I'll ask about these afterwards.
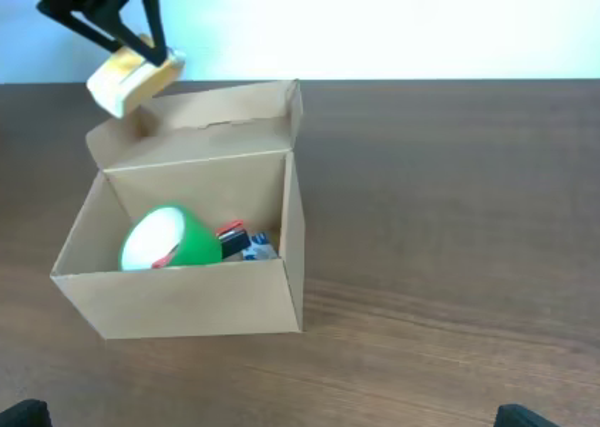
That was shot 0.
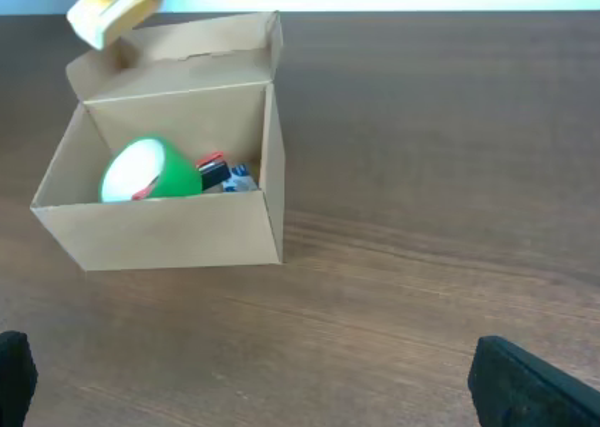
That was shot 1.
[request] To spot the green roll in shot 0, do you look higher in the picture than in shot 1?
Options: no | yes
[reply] no
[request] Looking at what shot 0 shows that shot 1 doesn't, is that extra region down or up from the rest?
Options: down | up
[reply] up
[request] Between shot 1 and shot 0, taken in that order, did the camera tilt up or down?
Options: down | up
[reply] up
